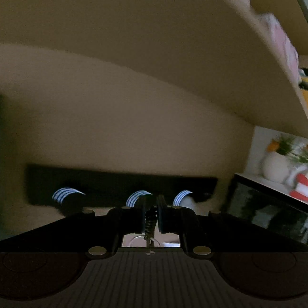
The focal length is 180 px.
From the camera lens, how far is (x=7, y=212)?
0.249 meters

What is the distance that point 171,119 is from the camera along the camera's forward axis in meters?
0.392

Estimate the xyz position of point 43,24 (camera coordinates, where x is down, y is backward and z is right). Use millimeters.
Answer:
(-176, -157, -147)

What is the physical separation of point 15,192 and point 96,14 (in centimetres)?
31.9

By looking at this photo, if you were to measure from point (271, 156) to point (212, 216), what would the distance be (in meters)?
0.532

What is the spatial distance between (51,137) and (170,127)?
0.249 metres

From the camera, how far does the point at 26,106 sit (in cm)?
23.8

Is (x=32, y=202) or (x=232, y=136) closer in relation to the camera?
(x=32, y=202)

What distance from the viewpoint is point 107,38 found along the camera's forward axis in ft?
0.658

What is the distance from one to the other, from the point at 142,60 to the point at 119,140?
15.6 centimetres

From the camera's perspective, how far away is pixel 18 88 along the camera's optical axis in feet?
0.725

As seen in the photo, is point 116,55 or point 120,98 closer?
point 116,55

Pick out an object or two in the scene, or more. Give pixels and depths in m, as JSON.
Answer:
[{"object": "beige shelf", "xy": [220, 71], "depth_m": 0.242}]

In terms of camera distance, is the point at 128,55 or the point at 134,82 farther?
the point at 134,82

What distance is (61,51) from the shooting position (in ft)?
0.795

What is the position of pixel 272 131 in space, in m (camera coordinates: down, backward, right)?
(-0.080, -0.511, 0.406)

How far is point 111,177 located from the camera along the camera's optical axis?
341 mm

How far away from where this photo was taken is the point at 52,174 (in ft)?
0.930
